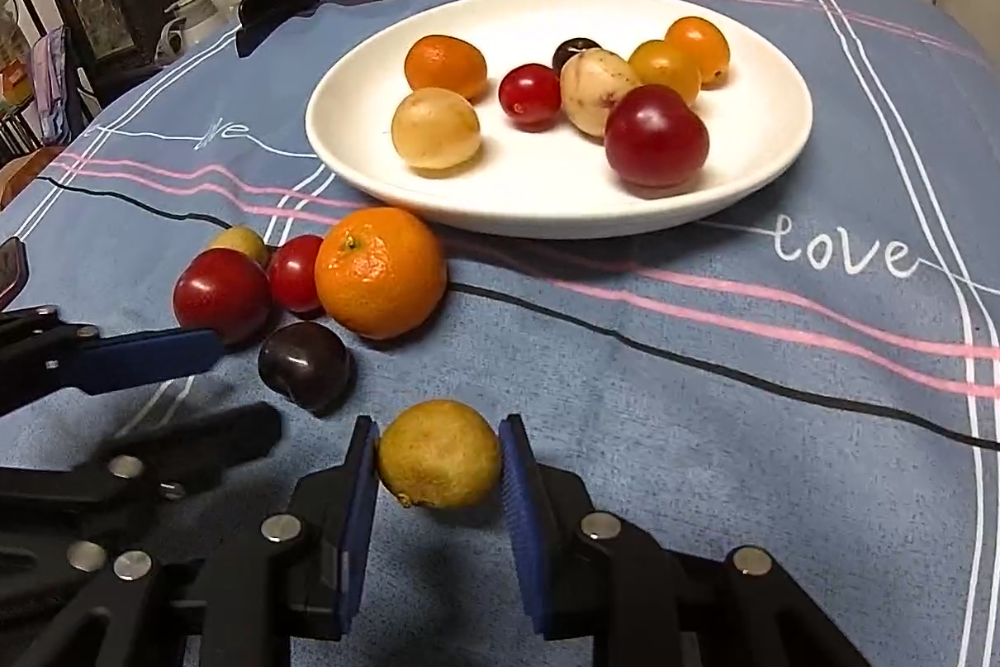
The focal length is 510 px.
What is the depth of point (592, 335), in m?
0.157
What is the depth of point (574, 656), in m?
0.101
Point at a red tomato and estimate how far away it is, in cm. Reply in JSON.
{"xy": [529, 92], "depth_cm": 21.9}
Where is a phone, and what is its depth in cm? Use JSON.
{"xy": [6, 268], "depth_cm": 29.0}
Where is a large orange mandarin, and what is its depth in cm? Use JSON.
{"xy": [382, 275], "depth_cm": 16.0}
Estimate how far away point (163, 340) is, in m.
0.149
